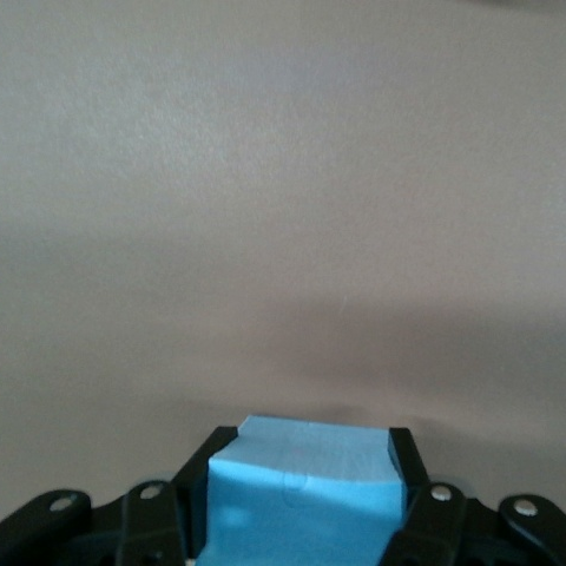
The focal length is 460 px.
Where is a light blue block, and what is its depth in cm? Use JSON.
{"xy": [303, 494], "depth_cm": 11.8}
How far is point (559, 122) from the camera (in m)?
0.16
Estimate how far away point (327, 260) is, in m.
0.17
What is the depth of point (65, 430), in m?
0.18
